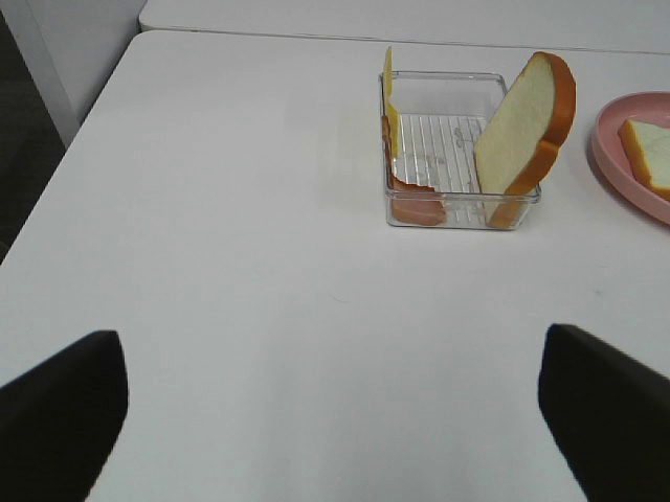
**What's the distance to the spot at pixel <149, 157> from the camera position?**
52.6 cm.

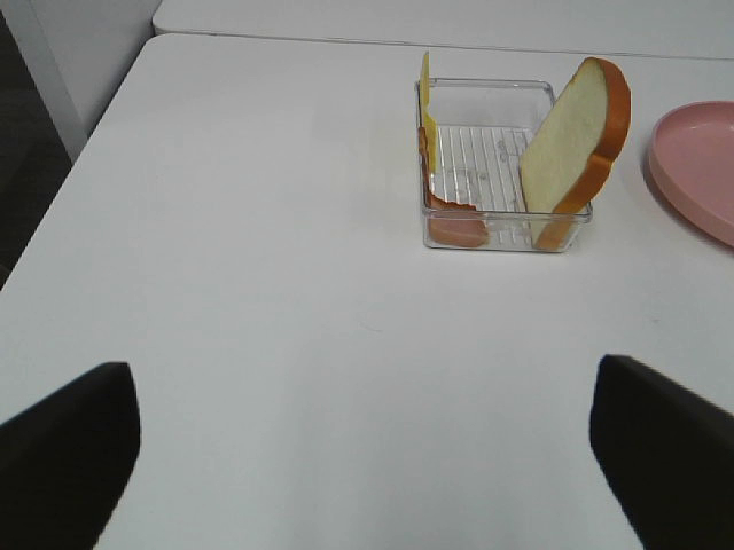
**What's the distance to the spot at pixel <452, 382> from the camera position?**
39.3 cm.

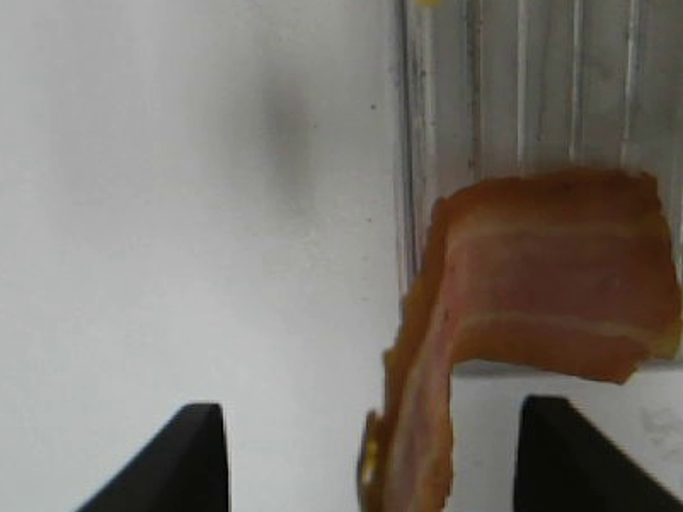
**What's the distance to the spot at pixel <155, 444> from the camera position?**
10.4 cm.

